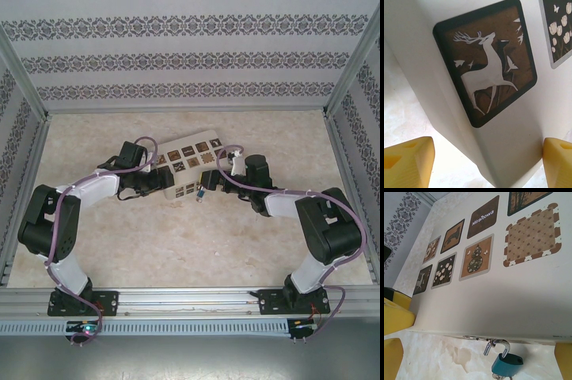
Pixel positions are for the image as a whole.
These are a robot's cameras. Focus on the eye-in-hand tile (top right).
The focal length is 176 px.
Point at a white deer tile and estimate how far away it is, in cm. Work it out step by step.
Position in the image: (485, 61)
Edge pixels: (474, 10), (507, 105)
Span in pixels = √((507 - 474)² + (105 - 10)²) = 101 px
True span ≈ 3.9 cm
Distance = focal length · true span / span in pixels = 176 · 3.9 / 101 = 6.8 cm
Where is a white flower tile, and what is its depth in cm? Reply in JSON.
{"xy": [562, 21], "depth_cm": 9.0}
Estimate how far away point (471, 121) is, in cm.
6.4
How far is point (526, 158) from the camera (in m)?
0.09
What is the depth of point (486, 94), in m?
0.07
